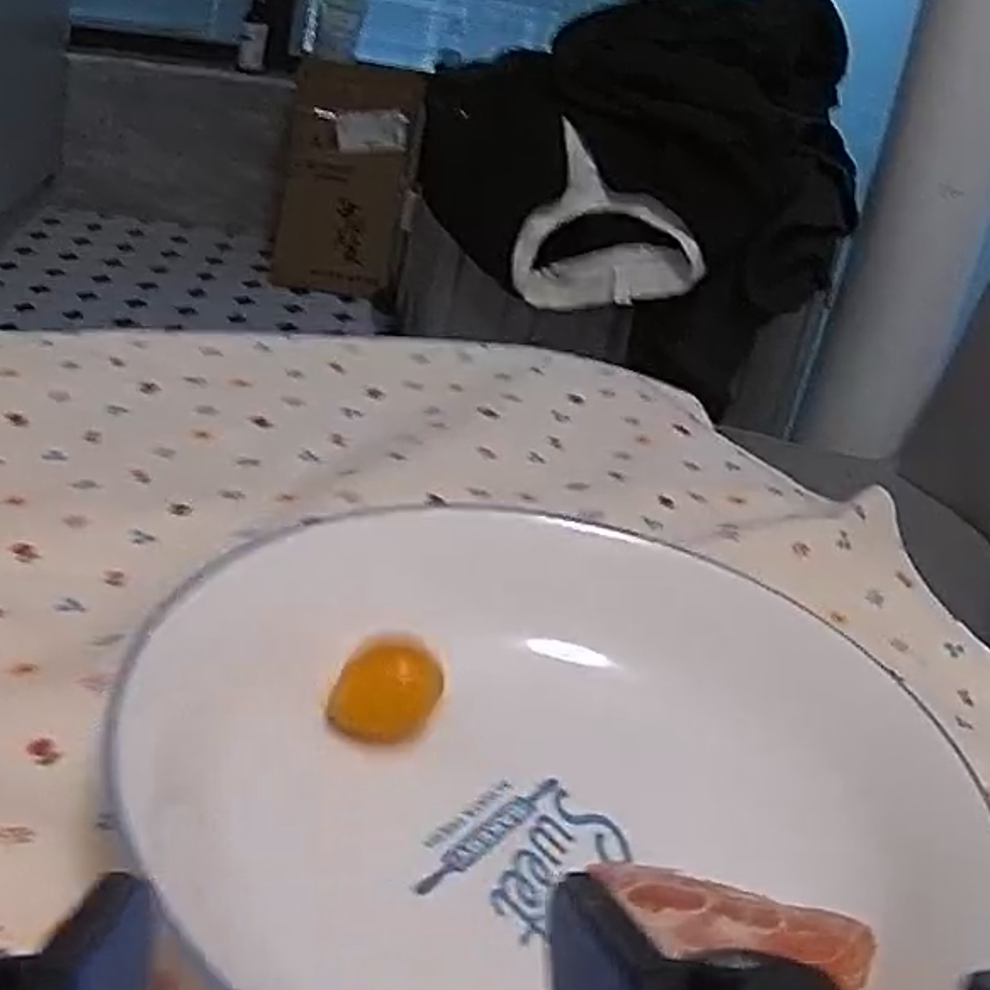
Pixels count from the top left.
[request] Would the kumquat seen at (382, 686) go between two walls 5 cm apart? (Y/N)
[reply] Y.
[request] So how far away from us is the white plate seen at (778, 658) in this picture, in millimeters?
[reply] Approx. 331 mm.
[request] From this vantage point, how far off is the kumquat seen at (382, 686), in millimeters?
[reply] Approx. 305 mm.
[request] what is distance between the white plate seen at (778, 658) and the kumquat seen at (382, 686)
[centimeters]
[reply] Approx. 11.1 cm.
